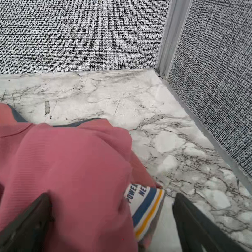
- Determine the left-right offset of the coral-red garment at pixel (59,166) from the fingertips. Report lengths in inches.
- 1.5 inches to the left
- What's the z-distance of the coral-red garment at pixel (59,166) from the camera (inches)?
- about 4.0 inches
- Which one, up or down in the camera frame, makes the tool point straight at the coral-red garment at pixel (59,166)?
- up
